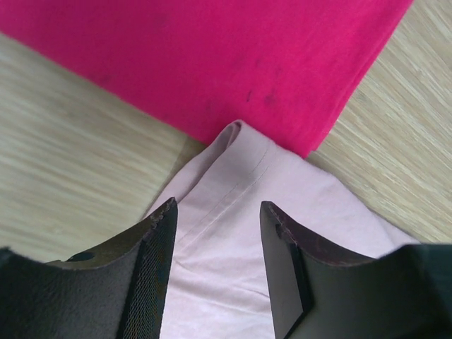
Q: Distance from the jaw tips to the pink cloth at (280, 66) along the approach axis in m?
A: about 0.067 m
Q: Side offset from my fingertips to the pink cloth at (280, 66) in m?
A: 0.035 m right
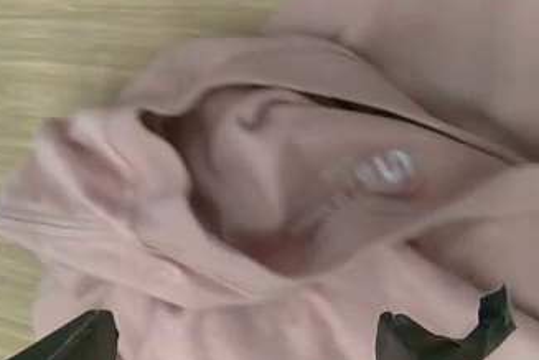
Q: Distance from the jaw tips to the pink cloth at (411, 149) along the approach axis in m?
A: about 0.094 m
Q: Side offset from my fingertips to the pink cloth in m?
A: 0.059 m right
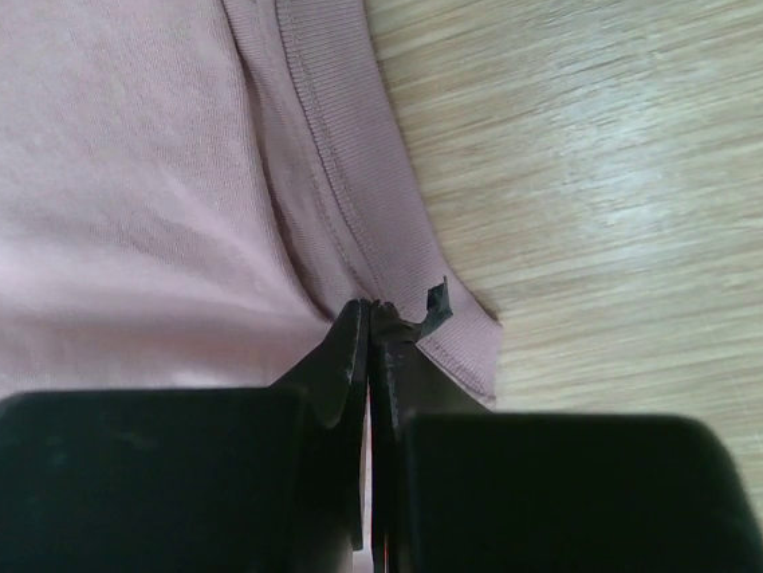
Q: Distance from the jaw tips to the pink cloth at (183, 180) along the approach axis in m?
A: about 0.027 m
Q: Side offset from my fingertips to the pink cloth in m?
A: 0.053 m left
